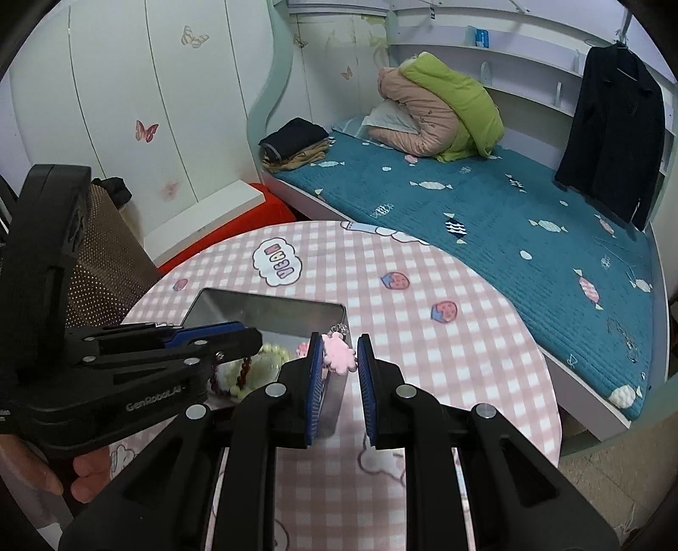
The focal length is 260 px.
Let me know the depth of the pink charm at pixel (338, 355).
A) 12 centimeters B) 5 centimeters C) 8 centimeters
A
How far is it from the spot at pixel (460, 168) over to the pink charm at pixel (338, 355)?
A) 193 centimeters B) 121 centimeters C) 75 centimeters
B
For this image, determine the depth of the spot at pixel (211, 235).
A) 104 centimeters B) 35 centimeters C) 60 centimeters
A
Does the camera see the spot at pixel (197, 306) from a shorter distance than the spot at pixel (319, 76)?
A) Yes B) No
A
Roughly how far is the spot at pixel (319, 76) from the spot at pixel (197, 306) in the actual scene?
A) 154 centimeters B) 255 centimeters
A
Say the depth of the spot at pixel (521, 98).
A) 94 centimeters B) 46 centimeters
A
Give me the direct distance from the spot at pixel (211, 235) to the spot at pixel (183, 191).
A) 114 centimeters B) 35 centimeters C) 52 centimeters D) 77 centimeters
B
